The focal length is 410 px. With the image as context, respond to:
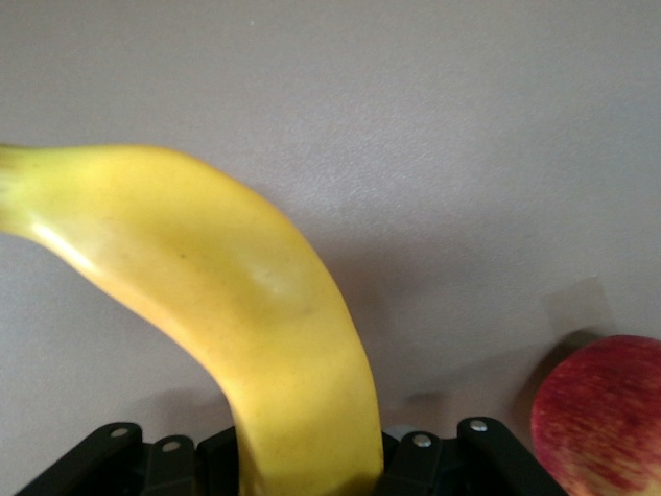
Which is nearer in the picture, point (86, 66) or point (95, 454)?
point (95, 454)

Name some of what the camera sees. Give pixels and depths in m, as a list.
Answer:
- apple [608,415]: 0.112 m
- banana [237,310]: 0.087 m

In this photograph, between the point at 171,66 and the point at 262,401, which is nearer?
the point at 262,401

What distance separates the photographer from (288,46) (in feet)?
0.471

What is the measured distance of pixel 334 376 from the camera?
0.095 metres

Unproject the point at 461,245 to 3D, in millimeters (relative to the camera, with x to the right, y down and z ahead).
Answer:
(48, -1, 148)

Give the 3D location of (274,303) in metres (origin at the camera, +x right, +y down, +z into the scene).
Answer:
(-0.012, 0.012, 0.089)

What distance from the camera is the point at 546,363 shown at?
15.0cm

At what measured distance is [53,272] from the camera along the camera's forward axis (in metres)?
0.145

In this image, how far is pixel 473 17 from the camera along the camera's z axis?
0.144 m

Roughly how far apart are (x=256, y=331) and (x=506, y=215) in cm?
10.5

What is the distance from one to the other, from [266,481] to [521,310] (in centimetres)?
10.7

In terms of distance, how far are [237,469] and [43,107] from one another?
0.460 ft

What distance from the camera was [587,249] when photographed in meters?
0.148

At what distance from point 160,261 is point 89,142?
0.089 metres

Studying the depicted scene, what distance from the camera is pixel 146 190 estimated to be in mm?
84

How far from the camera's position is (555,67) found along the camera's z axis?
14.5cm
